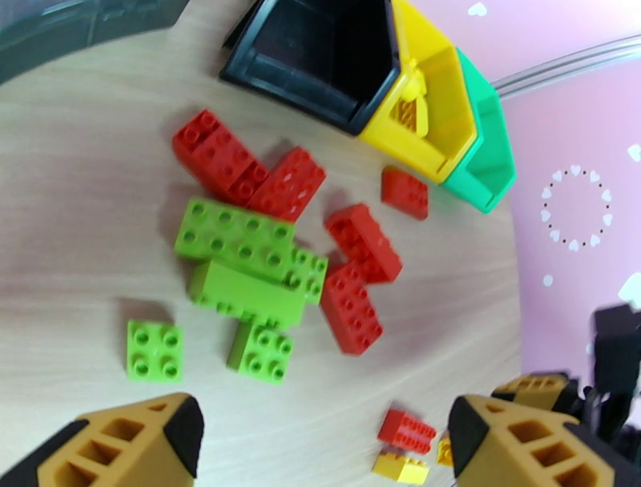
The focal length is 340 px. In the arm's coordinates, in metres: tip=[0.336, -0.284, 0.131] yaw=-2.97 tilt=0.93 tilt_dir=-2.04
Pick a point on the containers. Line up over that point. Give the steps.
Containers: at (461, 120)
Where the gripper would land: (196, 364)
Error right in the image: about 0.218 m
Error up in the image: about 0.225 m
Image right, in the arm's axes = (cos(yaw), sin(yaw)) = (cos(-2.97), sin(-2.97)) = (-0.985, -0.171)
Image up, in the arm's axes = (-sin(yaw), cos(yaw)) = (0.171, -0.985)
Move = error right * image right + error up * image up = 0.218 * (-0.985, -0.171) + 0.225 * (0.171, -0.985) = (-0.176, -0.259) m
New position = tip + move = (0.336, -0.284) + (-0.176, -0.259) = (0.160, -0.543) m
Distance to move = sqrt((-0.176)^2 + (-0.259)^2) = 0.313 m
Already lined up (within 0.02 m)? 0.313 >= 0.02, so no
